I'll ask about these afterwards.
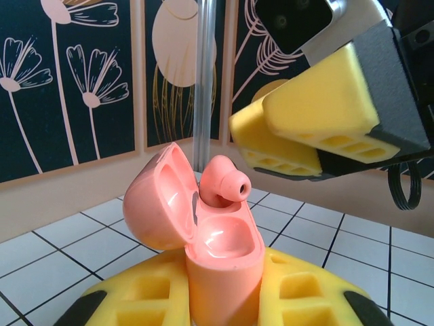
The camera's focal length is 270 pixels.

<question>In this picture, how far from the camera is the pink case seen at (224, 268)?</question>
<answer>6.2 centimetres.</answer>
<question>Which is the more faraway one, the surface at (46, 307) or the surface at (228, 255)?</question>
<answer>The surface at (46, 307).</answer>
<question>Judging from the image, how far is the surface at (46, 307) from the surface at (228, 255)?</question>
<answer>40.2 centimetres.</answer>
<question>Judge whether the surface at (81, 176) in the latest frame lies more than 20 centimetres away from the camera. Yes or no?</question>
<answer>Yes.</answer>
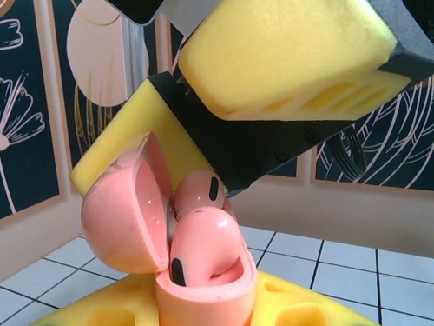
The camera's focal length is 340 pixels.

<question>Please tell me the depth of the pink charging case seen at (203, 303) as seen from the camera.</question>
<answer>6.2 centimetres.</answer>
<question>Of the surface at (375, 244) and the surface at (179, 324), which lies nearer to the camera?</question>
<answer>The surface at (179, 324).</answer>
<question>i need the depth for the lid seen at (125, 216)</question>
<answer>6.2 centimetres.</answer>
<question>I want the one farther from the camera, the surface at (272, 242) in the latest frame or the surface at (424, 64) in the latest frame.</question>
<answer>The surface at (272, 242) in the latest frame.</answer>
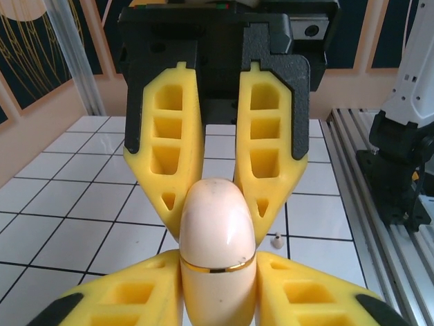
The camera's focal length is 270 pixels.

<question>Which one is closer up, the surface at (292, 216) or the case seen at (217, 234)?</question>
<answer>The case seen at (217, 234).</answer>
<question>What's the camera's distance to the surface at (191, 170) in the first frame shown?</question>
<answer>10.7 centimetres.</answer>
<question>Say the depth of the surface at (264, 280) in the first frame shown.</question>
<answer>6.7 centimetres.</answer>
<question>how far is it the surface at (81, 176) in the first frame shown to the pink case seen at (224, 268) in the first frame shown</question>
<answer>60.7 centimetres.</answer>
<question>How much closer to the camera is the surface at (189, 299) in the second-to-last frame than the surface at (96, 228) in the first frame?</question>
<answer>48.6 centimetres.</answer>
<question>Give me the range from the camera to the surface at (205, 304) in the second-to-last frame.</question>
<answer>6.2 centimetres.</answer>
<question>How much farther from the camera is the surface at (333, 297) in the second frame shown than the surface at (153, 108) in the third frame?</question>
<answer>44.6 centimetres.</answer>
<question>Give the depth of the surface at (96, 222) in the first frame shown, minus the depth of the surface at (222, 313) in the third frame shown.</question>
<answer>49.4 centimetres.</answer>
